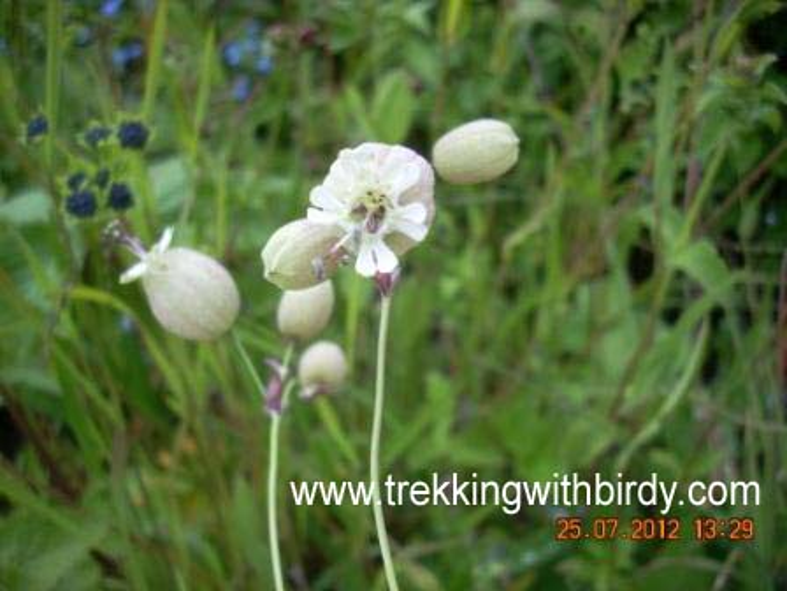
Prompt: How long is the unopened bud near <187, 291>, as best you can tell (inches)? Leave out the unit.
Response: 0.7

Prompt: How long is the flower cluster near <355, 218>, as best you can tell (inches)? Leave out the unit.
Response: 1.1

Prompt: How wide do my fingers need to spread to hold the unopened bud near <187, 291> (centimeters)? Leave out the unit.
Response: 1.2

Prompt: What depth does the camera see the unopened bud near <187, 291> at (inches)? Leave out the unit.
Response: 8.6

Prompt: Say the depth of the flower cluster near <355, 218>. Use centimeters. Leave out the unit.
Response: 20.2

